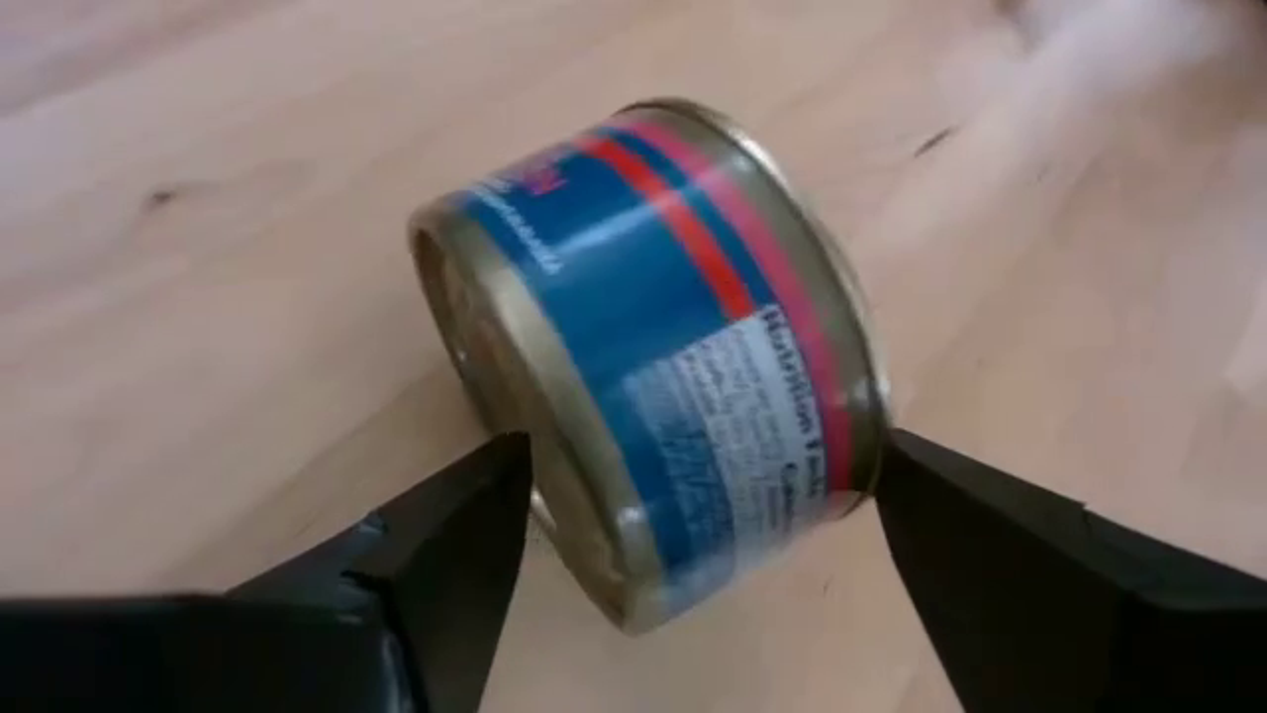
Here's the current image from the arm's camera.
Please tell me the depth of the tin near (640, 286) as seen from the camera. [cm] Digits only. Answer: 8.1
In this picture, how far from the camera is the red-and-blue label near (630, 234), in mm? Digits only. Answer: 82
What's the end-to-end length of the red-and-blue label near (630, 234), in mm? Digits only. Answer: 65
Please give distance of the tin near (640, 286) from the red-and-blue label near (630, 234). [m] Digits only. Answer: 0.007
